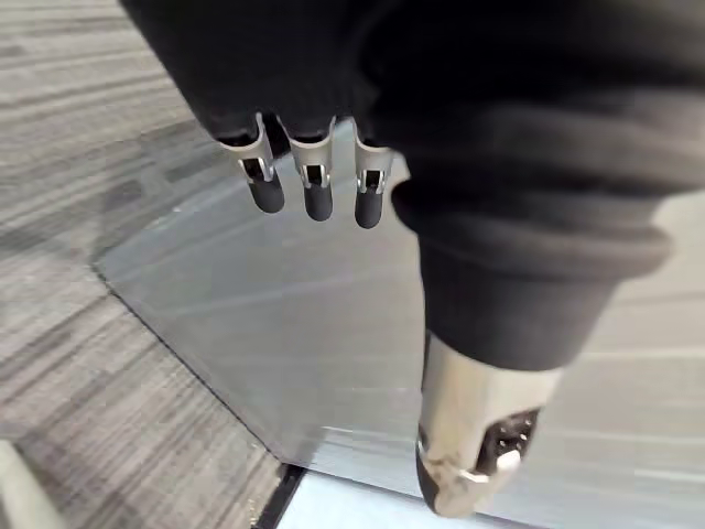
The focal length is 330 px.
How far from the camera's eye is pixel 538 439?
235 mm

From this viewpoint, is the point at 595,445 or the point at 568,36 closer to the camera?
the point at 568,36

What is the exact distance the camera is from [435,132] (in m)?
0.051

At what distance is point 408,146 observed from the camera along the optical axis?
0.057m

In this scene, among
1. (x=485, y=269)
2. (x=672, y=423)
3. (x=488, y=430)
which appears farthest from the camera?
(x=672, y=423)

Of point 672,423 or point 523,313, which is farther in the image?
point 672,423

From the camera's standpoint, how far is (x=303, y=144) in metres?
0.123

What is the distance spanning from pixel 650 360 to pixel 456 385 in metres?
0.128

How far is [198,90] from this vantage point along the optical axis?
70mm

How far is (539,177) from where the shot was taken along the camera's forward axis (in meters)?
0.048

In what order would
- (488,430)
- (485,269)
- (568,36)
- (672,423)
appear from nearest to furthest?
1. (568,36)
2. (485,269)
3. (488,430)
4. (672,423)

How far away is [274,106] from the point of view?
2.81 inches

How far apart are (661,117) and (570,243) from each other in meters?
0.020

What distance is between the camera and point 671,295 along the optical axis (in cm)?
13.0

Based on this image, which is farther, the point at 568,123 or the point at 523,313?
the point at 523,313

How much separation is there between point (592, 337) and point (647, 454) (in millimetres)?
106

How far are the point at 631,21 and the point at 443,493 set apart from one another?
13.6 centimetres

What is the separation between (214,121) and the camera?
0.082m

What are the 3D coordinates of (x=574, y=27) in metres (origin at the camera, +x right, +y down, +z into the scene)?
(0.023, -0.026, 0.035)

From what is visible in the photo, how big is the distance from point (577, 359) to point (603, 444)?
0.084 m

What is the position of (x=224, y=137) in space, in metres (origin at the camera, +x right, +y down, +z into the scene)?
(-0.041, -0.042, 0.101)

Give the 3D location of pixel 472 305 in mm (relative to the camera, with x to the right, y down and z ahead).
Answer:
(23, 6, 70)
